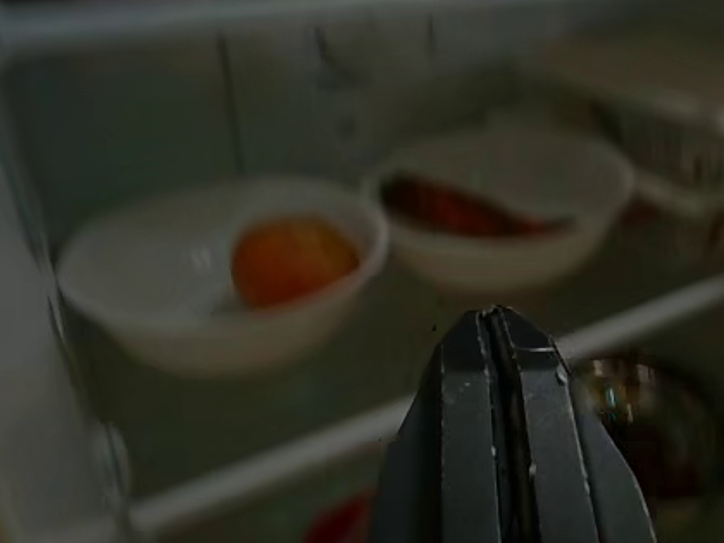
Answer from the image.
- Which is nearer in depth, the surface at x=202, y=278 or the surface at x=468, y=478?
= surface at x=468, y=478
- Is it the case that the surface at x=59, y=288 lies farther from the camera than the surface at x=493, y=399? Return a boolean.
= true
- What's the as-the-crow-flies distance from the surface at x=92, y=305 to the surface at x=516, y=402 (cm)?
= 24.4
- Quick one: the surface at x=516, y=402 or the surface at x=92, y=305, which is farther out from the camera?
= surface at x=92, y=305
